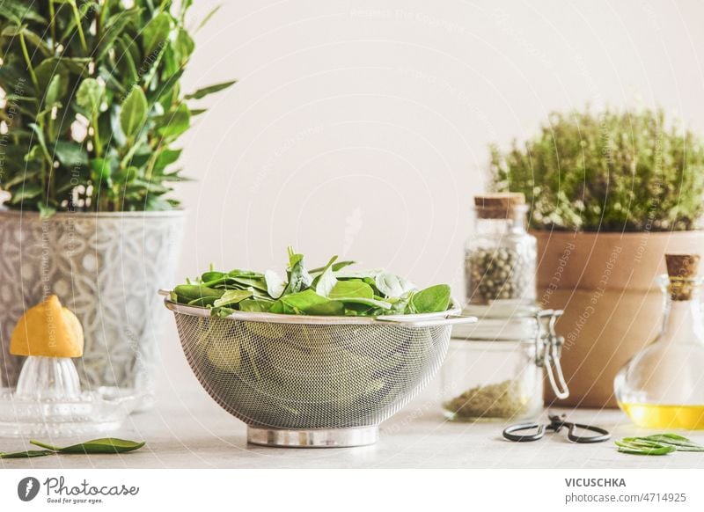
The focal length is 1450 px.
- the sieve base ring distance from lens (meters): 1.10
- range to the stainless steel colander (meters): 1.07
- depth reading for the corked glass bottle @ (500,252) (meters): 1.22
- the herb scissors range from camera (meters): 1.18
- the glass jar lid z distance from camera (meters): 1.21
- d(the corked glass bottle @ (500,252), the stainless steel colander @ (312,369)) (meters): 0.23
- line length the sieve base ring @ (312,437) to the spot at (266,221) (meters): 0.32
